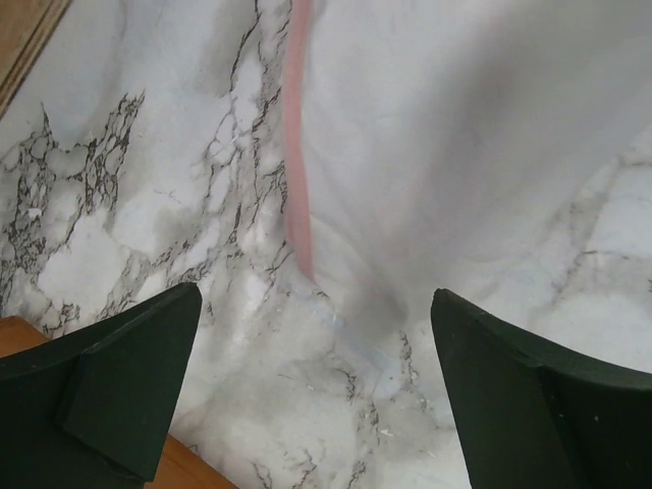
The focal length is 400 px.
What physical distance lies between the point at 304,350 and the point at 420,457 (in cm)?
8.3

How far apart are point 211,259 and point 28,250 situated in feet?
0.360

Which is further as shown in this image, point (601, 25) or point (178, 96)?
point (178, 96)

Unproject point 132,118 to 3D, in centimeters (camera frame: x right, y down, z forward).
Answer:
(-9.9, -6.6, 20.1)

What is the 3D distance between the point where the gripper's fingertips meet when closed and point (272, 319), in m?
0.065

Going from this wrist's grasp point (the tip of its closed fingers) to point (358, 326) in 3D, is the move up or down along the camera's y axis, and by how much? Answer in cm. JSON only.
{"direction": "down", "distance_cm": 2.0}

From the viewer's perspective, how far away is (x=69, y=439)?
3.01 inches

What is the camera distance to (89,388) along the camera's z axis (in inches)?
3.23

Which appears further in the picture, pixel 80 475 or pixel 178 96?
pixel 178 96

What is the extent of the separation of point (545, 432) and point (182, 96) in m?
0.199

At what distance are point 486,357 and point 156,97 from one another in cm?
19.0

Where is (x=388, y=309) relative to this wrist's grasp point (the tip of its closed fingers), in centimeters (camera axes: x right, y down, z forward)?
(3.6, 1.1, 4.9)

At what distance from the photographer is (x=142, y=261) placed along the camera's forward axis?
0.213 metres

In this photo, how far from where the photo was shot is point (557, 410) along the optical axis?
0.066m

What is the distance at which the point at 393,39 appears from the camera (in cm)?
17.7

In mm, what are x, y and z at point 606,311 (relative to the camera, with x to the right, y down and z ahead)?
(129, 29, 183)

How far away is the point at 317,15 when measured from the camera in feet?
0.591

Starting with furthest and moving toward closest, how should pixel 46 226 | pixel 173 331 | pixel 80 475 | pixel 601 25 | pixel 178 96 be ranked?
pixel 46 226 > pixel 178 96 > pixel 601 25 > pixel 173 331 > pixel 80 475

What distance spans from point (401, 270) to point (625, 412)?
0.143 m

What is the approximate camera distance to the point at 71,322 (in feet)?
0.743

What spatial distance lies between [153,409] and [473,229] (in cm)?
14.9

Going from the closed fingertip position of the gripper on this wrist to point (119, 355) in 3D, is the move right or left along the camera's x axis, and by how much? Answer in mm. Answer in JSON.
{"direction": "left", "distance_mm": 43}

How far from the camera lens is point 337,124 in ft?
0.613

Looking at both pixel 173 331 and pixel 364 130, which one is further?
pixel 364 130

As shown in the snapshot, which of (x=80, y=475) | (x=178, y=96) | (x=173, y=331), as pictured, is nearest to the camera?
(x=80, y=475)

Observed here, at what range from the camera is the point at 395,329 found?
199 millimetres

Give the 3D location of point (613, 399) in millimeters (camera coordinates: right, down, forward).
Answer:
(38, 20, 53)
